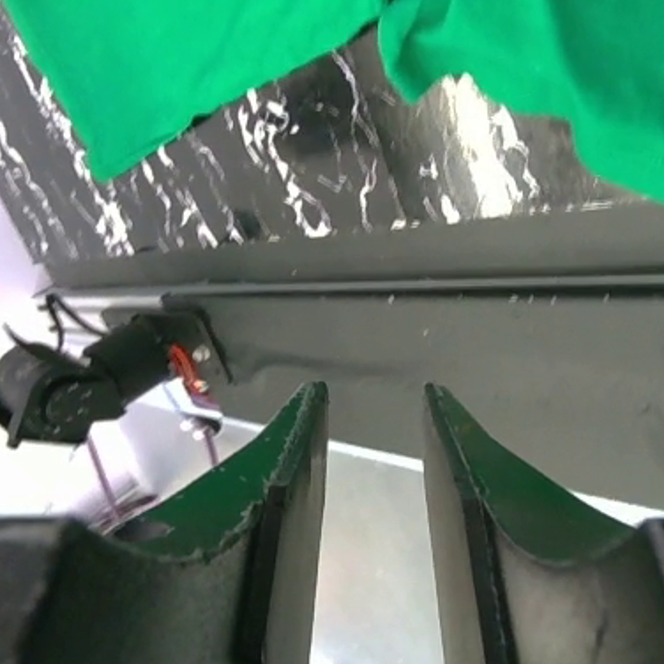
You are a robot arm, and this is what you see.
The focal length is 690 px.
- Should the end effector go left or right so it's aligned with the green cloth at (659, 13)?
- right
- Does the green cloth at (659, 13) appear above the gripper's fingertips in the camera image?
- yes
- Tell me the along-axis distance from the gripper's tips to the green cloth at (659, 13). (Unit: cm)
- approximately 14.4 cm
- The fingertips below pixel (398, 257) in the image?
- yes
